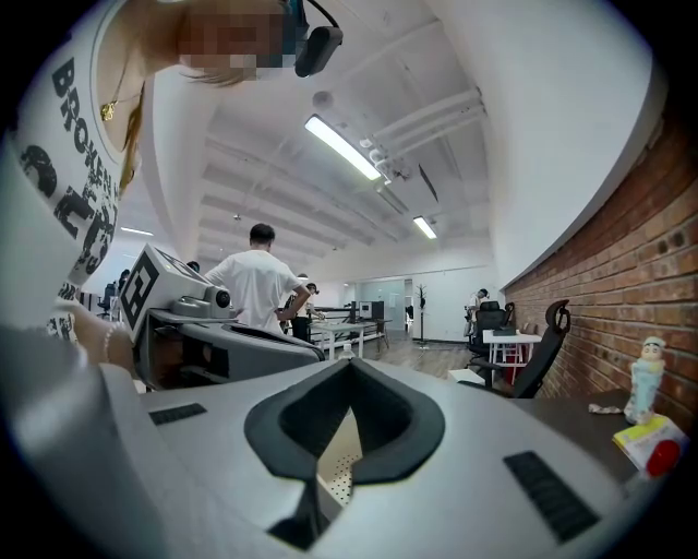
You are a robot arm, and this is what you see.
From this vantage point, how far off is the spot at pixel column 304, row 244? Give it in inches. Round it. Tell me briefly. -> Along the camera's viewing axis, the spot at pixel column 304, row 244 is 236 inches out.
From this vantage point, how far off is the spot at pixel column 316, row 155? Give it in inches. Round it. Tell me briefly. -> Along the camera's viewing axis, the spot at pixel column 316, row 155 is 91 inches out.
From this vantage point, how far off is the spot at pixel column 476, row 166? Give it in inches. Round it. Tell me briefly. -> Along the camera's viewing axis, the spot at pixel column 476, row 166 is 75 inches out.
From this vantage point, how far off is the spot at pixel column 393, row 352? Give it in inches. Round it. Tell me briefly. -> Along the camera's viewing axis, the spot at pixel column 393, row 352 is 150 inches out.
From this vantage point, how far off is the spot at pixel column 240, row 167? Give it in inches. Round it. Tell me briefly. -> Along the camera's viewing axis, the spot at pixel column 240, row 167 is 97 inches out.
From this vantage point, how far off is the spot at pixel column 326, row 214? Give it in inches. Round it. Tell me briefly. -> Along the camera's viewing axis, the spot at pixel column 326, row 214 is 179 inches out.
